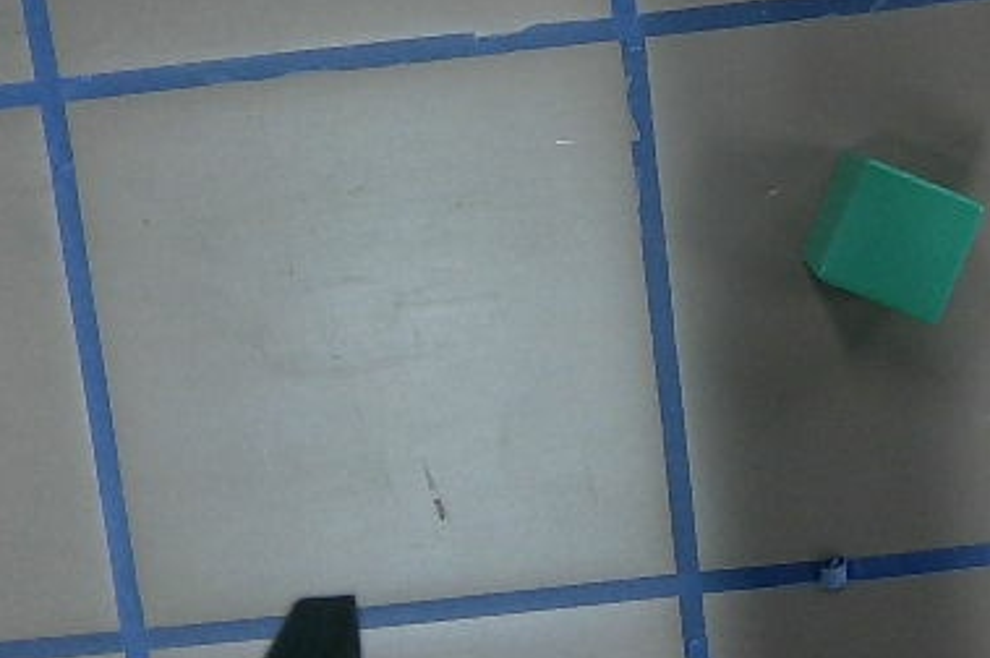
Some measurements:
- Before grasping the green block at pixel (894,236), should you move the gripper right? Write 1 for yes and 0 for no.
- 1
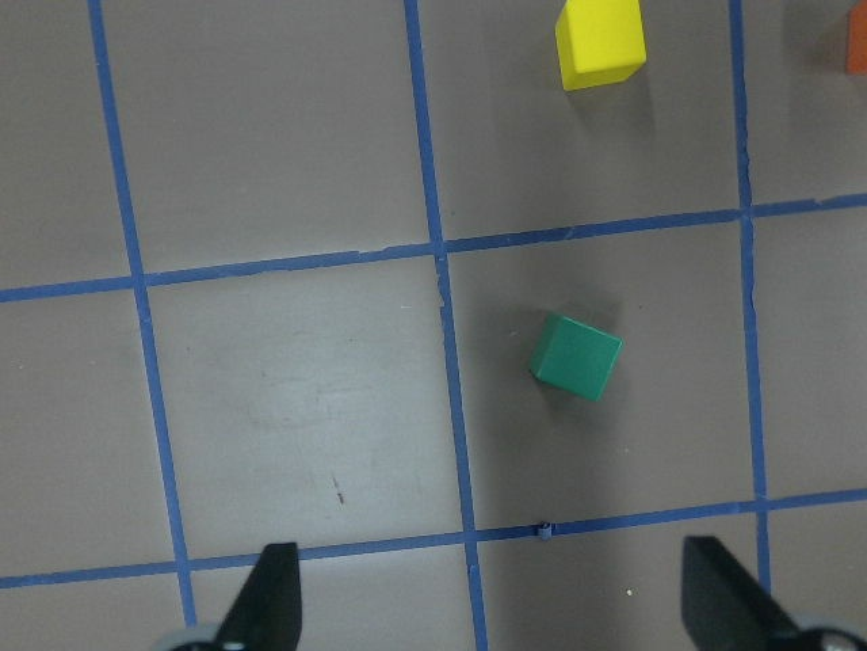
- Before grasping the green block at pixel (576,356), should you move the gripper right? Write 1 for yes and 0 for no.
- 1
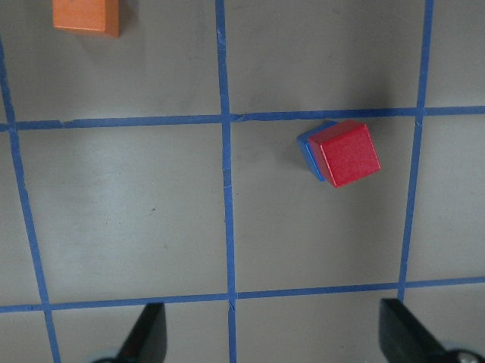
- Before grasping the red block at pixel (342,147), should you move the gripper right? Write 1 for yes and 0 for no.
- 1
